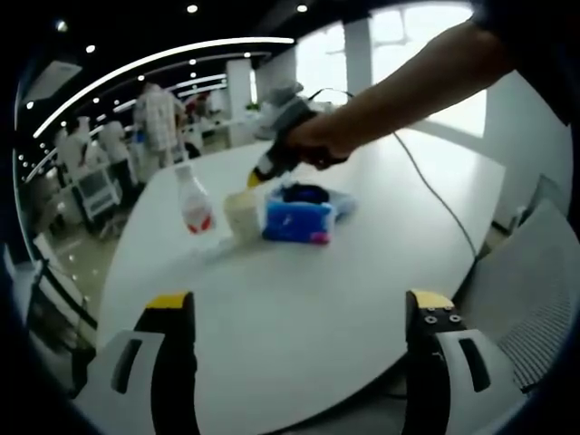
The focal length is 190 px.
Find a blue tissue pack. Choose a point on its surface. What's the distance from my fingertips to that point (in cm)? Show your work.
Where the fingertips would meet: at (293, 288), depth ~ 12.4 cm
Blue tissue pack: at (303, 212), depth ~ 36.9 cm
Ahead = object depth - fingertip depth = 36.9 - 12.4 = 24.5 cm
Right of the fingertips ~ 1.4 cm
Down from the fingertips ~ -5.3 cm
Total distance = sqrt(ahead**2 + right**2 + down**2) = sqrt(24.5**2 + 1.4**2 + (-5.3)**2) = 25.1 cm
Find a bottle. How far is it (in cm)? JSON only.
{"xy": [196, 212], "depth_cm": 27.5}
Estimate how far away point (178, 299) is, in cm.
8.5
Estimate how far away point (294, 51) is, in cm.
336.3
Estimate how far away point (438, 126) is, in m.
1.68
